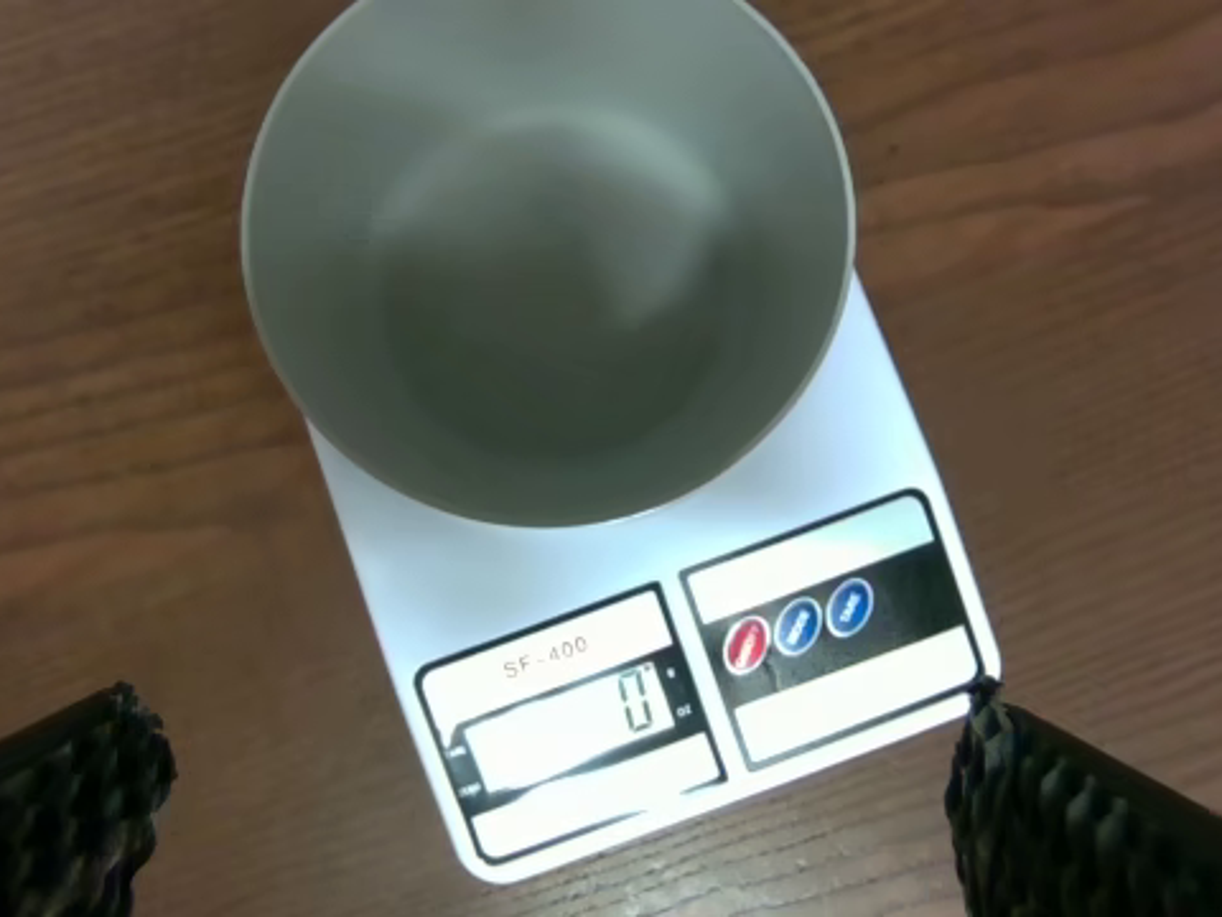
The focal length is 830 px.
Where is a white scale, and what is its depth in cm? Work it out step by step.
Position in the image: (650, 661)
Edges: (387, 667), (940, 482)
Apparent span = √((940 - 387)² + (667 - 482)²) = 583 px
Actual span ≈ 15.2 cm
Distance from the camera = focal length · actual span / apparent span = 830 · 15.2 / 583 = 21.6 cm
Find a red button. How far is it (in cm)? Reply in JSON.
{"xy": [747, 635], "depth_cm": 21.5}
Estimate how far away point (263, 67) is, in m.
0.254
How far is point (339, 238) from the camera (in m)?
0.188
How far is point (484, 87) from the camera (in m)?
0.193
